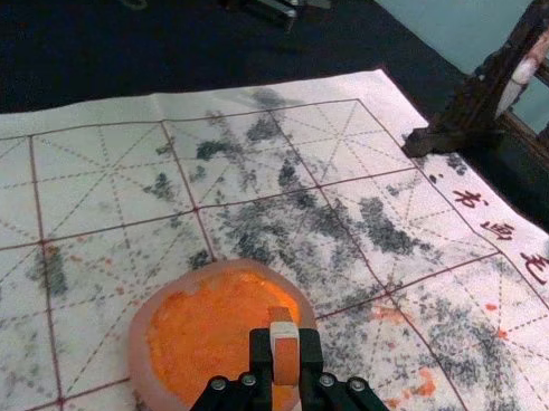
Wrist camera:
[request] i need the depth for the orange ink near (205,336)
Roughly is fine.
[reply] 0.23 m.
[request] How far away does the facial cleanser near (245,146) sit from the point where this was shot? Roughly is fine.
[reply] This photo doesn't show any facial cleanser.
